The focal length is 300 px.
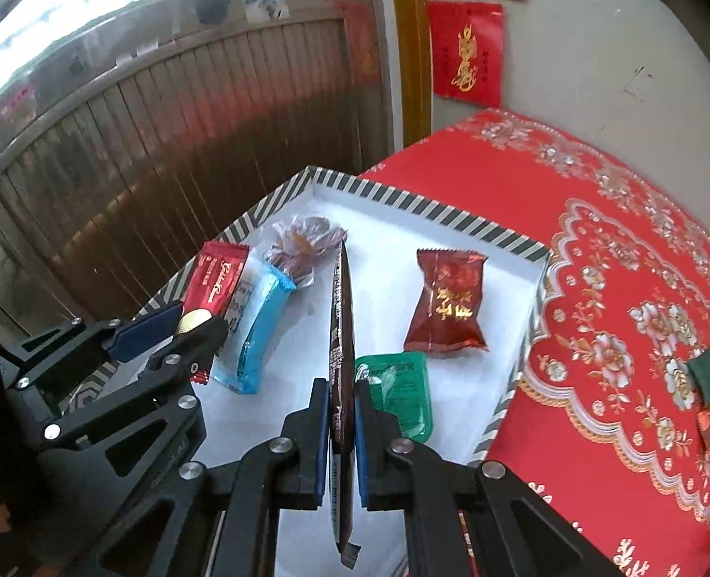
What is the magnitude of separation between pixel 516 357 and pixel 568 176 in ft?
1.084

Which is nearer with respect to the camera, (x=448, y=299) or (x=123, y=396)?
(x=123, y=396)

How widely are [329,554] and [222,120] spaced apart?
1.603 feet

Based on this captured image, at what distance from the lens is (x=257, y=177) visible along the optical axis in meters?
0.456

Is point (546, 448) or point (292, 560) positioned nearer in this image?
point (292, 560)

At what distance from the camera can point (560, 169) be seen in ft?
1.079

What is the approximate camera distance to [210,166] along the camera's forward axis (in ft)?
1.244

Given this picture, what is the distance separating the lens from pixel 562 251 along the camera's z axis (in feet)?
0.746

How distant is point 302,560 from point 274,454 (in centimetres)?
10.2

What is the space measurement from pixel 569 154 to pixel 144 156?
0.639m

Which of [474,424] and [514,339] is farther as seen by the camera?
[514,339]

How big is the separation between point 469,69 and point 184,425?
0.742 m

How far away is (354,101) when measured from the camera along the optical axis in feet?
1.717

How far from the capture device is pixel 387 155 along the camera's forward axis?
2.279 ft

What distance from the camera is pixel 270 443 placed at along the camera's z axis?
0.237 feet

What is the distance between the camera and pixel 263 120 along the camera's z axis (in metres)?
0.405

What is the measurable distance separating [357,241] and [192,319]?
14.4 cm

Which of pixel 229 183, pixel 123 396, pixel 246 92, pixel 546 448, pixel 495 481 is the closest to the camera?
pixel 495 481

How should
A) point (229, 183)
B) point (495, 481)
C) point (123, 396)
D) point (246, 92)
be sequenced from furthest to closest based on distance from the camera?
point (229, 183) > point (246, 92) > point (123, 396) > point (495, 481)

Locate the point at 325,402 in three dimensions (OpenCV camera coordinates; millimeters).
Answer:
(-10, 40, 98)

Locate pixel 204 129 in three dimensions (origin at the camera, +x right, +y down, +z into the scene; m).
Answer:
(-0.208, -0.231, 0.338)

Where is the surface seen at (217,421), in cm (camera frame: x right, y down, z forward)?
(-8.4, 8.1, 15.6)

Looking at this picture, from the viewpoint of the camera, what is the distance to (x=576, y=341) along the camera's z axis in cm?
17.1
